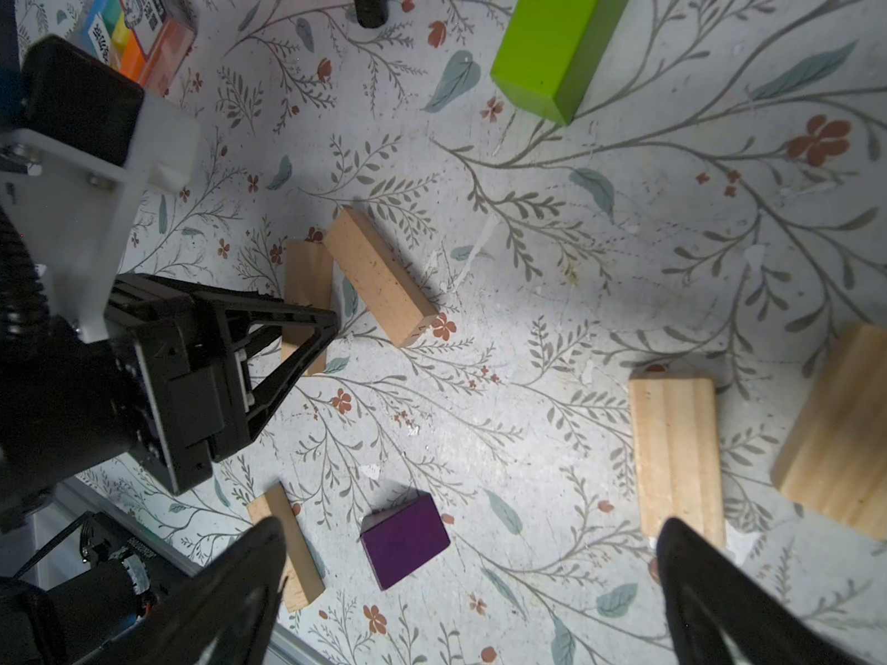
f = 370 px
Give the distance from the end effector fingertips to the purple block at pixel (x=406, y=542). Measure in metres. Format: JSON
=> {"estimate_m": 0.129}
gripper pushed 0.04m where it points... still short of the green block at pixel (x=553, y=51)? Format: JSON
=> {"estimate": true}
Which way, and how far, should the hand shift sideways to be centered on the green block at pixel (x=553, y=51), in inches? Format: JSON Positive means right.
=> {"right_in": 1.3}
